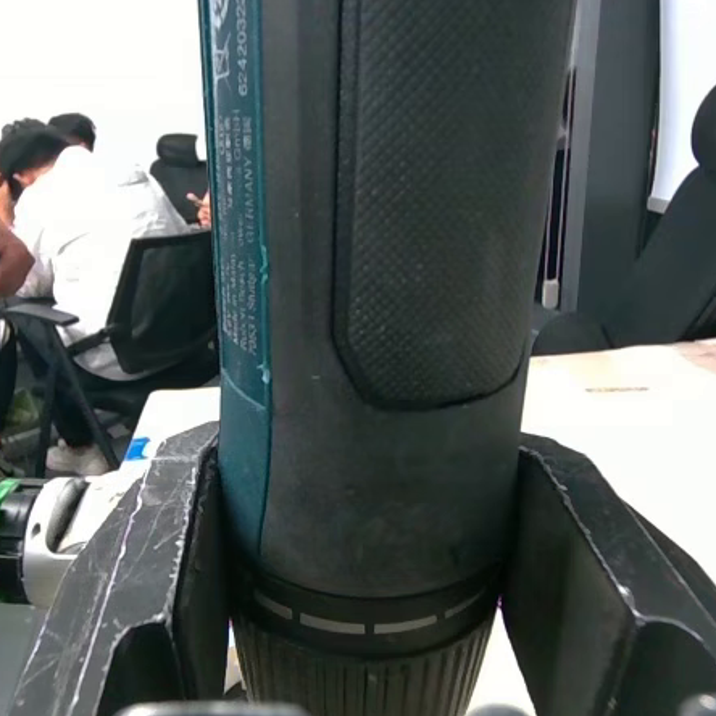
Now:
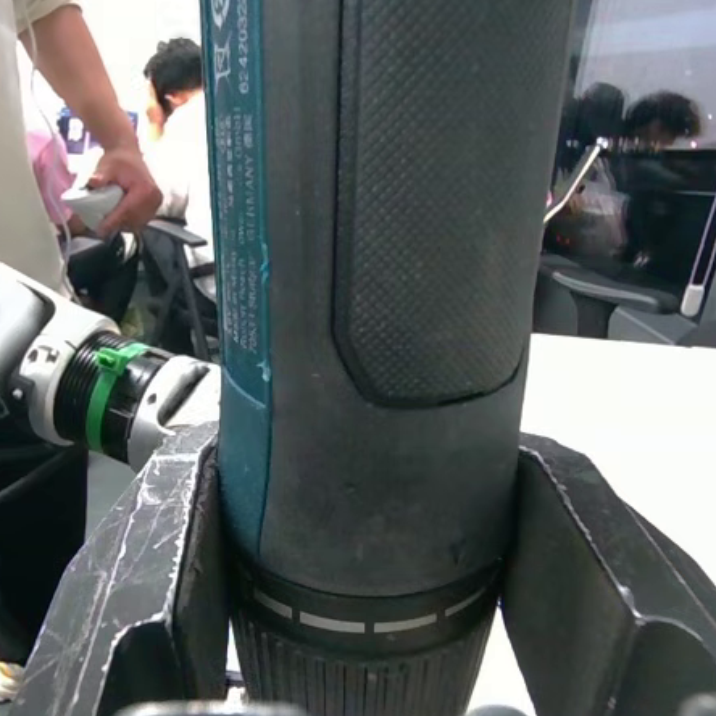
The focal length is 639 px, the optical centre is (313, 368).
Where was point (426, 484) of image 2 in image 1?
on the gripper
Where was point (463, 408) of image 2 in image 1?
on the gripper
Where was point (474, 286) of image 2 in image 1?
on the gripper
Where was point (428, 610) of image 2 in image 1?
on the gripper
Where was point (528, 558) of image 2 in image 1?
on the gripper
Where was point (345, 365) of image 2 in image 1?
moved
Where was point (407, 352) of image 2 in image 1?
moved
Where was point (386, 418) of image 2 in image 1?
moved
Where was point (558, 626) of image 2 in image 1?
on the gripper
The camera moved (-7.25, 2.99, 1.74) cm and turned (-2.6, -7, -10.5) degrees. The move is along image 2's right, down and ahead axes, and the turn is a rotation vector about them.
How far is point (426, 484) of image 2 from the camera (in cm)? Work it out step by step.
Same point in image 1: it moves with the camera, so can't triangulate
Depth ≈ 6.8 cm
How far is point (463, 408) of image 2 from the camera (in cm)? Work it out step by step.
Same point in image 1: it moves with the camera, so can't triangulate
Depth ≈ 6.6 cm
